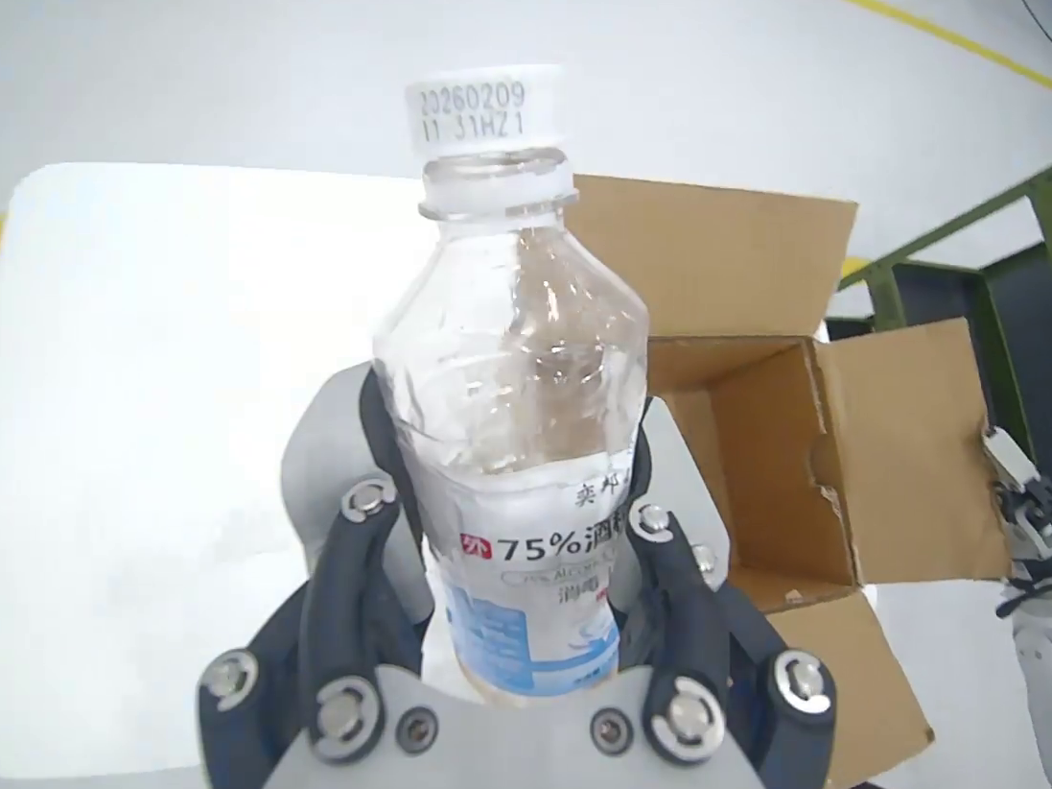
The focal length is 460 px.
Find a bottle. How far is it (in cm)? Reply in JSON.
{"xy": [512, 355], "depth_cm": 9.1}
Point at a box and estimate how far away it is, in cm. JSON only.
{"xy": [840, 461], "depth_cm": 39.0}
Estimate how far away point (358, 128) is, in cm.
122.8
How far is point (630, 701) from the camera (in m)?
0.062
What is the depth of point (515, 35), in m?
1.439
